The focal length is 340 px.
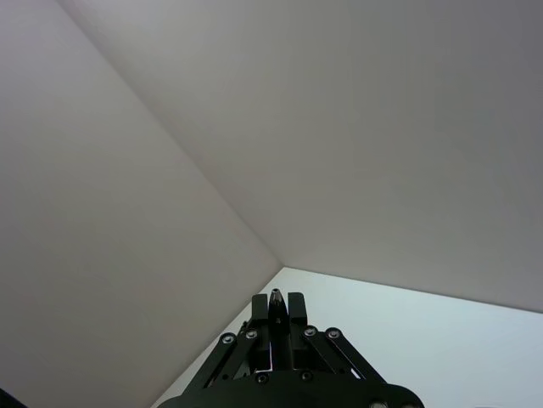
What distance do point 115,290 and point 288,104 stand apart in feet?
2.082

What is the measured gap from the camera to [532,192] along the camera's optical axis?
263 mm

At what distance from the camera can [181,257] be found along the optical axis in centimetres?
85.6

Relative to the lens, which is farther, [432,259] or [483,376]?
[432,259]

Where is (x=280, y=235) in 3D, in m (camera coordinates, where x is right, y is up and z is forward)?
(0.027, -0.072, 0.782)

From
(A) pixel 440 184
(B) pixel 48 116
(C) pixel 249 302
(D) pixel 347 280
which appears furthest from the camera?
(C) pixel 249 302

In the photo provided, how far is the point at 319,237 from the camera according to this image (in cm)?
62.7

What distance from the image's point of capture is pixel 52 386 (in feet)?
2.350

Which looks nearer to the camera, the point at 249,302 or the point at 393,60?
the point at 393,60

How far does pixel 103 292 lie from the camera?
775 mm

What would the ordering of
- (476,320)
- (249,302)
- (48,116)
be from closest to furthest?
(476,320) < (48,116) < (249,302)

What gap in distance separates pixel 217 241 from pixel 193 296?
0.153 m

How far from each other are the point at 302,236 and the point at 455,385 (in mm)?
375

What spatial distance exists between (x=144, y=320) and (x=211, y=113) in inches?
20.97

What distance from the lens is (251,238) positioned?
0.934 meters

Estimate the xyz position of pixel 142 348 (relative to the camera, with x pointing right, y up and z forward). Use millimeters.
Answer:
(-305, -348, 798)

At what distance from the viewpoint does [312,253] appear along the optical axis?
71.7 centimetres

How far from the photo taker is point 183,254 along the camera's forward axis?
0.859 m

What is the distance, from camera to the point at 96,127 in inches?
31.86

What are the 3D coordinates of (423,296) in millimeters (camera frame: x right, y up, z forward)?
(227, -134, 486)

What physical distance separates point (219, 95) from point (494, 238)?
0.405 metres

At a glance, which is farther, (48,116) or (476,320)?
(48,116)

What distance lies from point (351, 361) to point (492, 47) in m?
0.210
